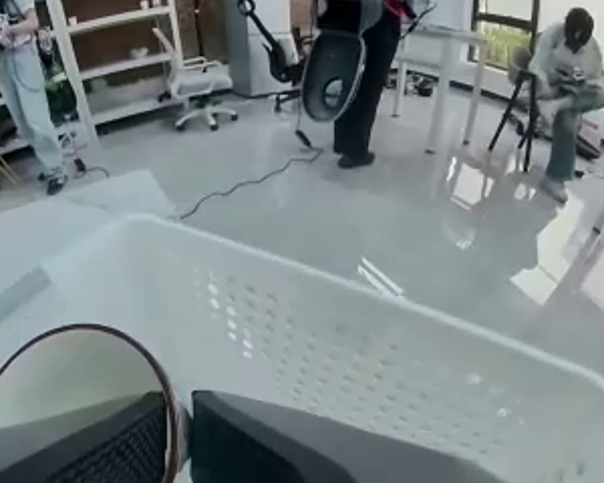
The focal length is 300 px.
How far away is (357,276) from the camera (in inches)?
47.14

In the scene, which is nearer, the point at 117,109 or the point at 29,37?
the point at 29,37

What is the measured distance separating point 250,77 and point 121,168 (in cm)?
191.7

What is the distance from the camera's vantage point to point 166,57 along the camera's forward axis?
241.5cm

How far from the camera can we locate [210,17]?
111.27 inches

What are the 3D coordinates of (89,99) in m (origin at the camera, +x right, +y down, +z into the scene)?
(-2.054, -1.525, 2.422)

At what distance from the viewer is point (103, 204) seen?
0.622 m

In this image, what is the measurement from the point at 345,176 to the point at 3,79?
215.1cm

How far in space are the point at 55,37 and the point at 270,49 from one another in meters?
1.908

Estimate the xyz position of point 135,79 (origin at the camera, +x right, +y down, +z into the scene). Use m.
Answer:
(-1.631, -1.775, 2.665)

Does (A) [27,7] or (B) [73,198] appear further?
(A) [27,7]

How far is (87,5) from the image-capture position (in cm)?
200.7

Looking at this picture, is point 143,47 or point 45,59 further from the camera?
point 143,47

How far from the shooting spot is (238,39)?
2.902 meters

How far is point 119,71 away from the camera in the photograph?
251.4 centimetres

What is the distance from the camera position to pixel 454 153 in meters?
2.213

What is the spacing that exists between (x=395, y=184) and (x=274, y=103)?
182.2 cm
